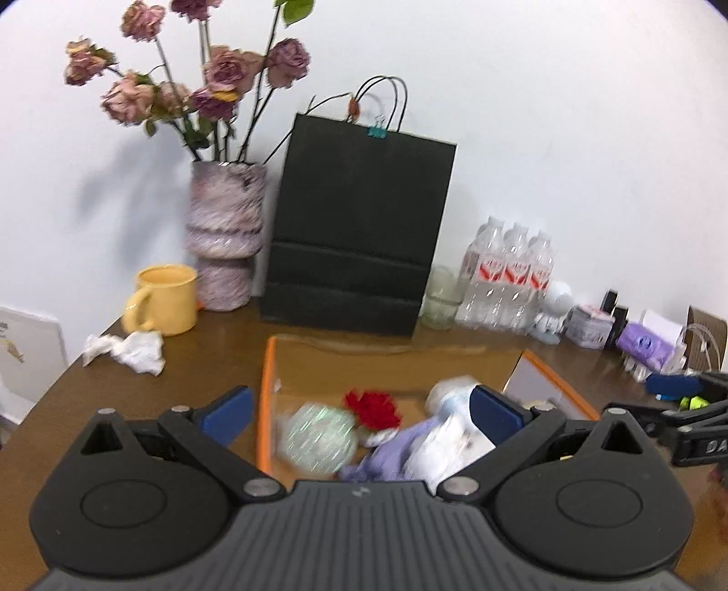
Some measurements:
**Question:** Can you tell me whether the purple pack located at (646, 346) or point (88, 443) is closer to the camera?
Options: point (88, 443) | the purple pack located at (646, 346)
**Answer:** point (88, 443)

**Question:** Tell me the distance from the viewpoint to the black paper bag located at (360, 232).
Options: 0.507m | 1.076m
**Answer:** 0.507m

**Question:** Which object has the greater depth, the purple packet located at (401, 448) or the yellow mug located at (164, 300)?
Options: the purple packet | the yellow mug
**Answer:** the yellow mug

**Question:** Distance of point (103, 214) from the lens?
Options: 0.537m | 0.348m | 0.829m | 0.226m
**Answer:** 0.537m

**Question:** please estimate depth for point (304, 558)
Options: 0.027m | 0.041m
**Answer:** 0.041m

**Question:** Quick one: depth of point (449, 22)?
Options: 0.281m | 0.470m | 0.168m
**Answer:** 0.470m

